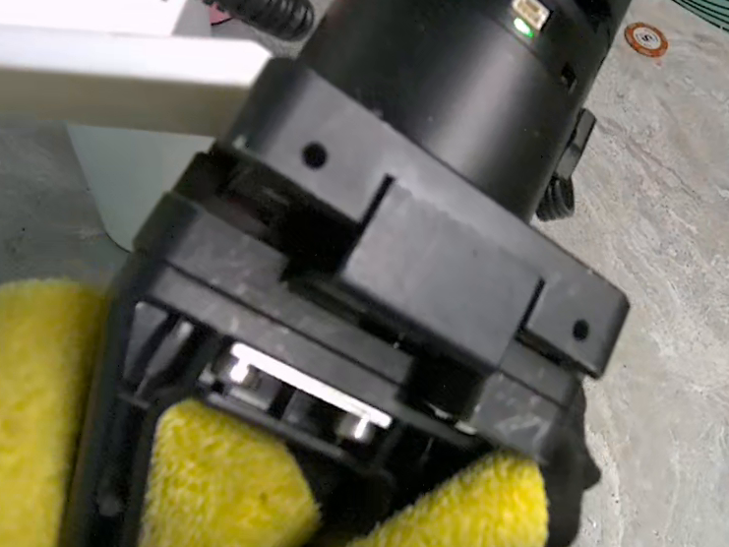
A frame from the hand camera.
### Do you think the spot at <686, 238> or the spot at <234, 486> is closer to the camera?
The spot at <234, 486>.

### the depth at the spot at <27, 463>? Roughly is fine. Spell it out.
One hundred fourteen millimetres.

### Kindly provide the distance between the spot at <27, 463> and the spot at <679, 95>. Roughly is fine. Spell it out.
Five hundred thirteen millimetres.

### Distance of the spot at <254, 113> from the lens? Roughly is fine. Spell it out.
Ninety-one millimetres.

### Camera distance of the spot at <463, 113>? Roughly is fine. Spell it out.
One hundred sixteen millimetres.

### Are the camera and the spot at <679, 95> separated by more than 900 millimetres? (yes/no)
No.

### I'd like to know the distance between the spot at <234, 486> and the spot at <254, 113>. Roughly is fine. Spell it out.
Sixty-one millimetres.

